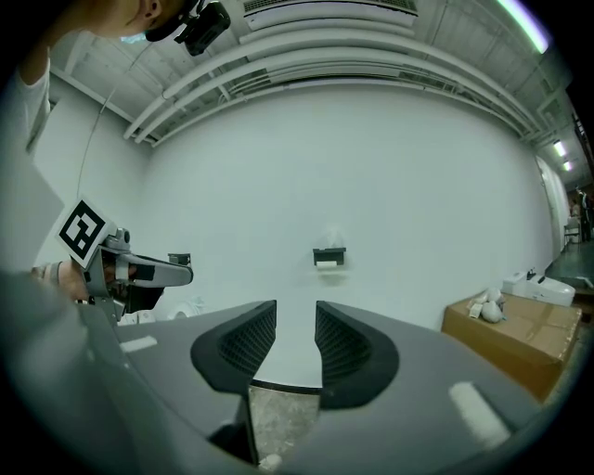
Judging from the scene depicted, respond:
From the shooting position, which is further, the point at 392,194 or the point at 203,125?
the point at 203,125

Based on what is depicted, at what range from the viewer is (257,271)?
2.714 feet

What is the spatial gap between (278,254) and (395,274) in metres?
0.681

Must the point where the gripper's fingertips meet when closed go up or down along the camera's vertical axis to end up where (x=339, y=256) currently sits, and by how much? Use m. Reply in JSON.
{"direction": "down", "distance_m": 0.071}

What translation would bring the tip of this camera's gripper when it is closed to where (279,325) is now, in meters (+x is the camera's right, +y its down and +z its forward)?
(-0.090, 0.508, 0.658)

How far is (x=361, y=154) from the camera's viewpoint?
77.5 centimetres

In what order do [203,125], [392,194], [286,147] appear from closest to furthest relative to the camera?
[392,194], [286,147], [203,125]

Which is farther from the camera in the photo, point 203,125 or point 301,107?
point 203,125

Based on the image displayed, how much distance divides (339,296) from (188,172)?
1.600 metres

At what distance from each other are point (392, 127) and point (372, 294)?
3.743 ft

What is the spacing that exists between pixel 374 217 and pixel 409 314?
62.3 centimetres

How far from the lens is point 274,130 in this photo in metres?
0.925

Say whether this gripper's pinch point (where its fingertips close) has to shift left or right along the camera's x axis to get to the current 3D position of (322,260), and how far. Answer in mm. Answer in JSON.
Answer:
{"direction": "right", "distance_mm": 153}

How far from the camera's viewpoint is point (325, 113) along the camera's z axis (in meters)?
0.859

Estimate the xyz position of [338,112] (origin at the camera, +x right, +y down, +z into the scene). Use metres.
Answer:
(0.322, -0.916, 0.840)

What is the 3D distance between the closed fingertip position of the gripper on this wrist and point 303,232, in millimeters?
695

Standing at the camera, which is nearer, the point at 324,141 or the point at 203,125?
the point at 324,141

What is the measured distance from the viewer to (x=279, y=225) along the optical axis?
0.829 m

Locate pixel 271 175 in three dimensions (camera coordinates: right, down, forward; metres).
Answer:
(-0.160, -0.382, 0.878)

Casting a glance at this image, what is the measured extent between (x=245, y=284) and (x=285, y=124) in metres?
1.184

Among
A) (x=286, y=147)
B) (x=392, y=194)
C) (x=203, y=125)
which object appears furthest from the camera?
(x=203, y=125)

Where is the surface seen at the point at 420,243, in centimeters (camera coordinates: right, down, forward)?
(72.8, 5.8, 65.4)

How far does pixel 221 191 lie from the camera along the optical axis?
3.120ft

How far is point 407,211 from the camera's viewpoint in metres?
0.687

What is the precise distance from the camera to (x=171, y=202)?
3.542 ft

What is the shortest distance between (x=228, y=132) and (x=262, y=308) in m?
1.464

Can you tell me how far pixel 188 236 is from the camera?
3.209 feet
